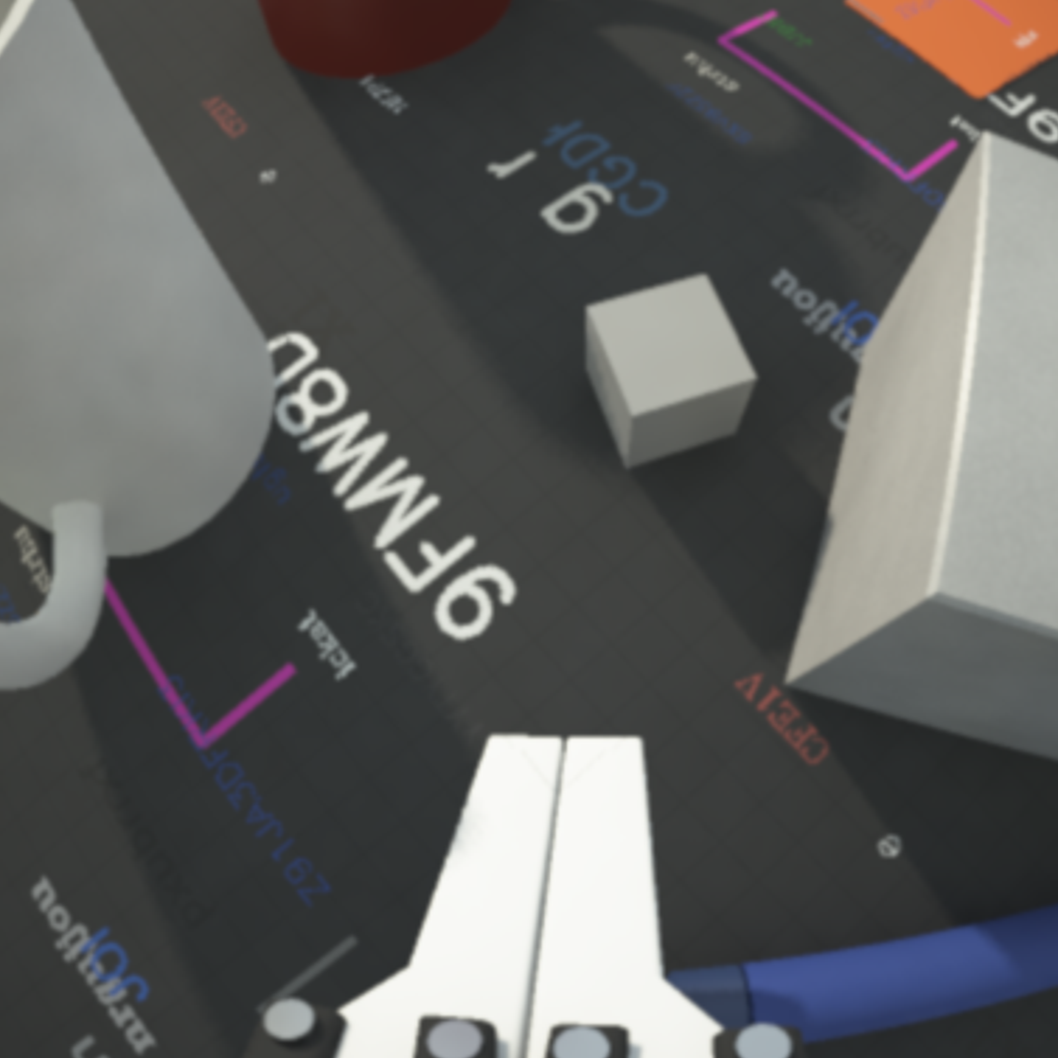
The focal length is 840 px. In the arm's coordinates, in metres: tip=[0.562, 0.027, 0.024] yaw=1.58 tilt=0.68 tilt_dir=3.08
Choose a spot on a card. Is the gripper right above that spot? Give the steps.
Card: at (972, 18)
Spot straight below the gripper: (571, 782)
Gap right in the image ≈ 0.122 m
Gap up in the image ≈ 0.222 m
Image right, in the arm's axes = (cos(yaw), sin(yaw)) = (cos(1.58), sin(1.58)) = (-0.009, 1.000)
Image up, in the arm's axes = (-sin(yaw), cos(yaw)) = (-1.000, -0.009)
Move = gap right × image right + gap up × image up = 0.122 × (-0.009, 1.000) + 0.222 × (-1.000, -0.009) = (-0.223, 0.120) m
Goal = tip + move = (0.562, 0.027) + (-0.223, 0.120) = (0.339, 0.147) m
Length of the move = √((-0.223)² + 0.120²) = 0.253 m
Lined up (within 0.02 m)? 0.253 ≥ 0.02, so no
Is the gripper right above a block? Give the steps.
Block: at (666, 369)
Spot straight below the gripper: (571, 782)
Gap right in the image ≈ 0.016 m
Gap up in the image ≈ 0.071 m
Image right, in the arm's axes = (cos(yaw), sin(yaw)) = (cos(1.58), sin(1.58)) = (-0.009, 1.000)
Image up, in the arm's axes = (-sin(yaw), cos(yaw)) = (-1.000, -0.009)
Move = gap right × image right + gap up × image up = 0.016 × (-0.009, 1.000) + 0.071 × (-1.000, -0.009) = (-0.071, 0.015) m
Goal = tip + move = (0.562, 0.027) + (-0.071, 0.015) = (0.491, 0.042) m
Length of the move = √((-0.071)² + 0.015²) = 0.073 m
Lined up (within 0.02 m)? 0.073 ≥ 0.02, so no
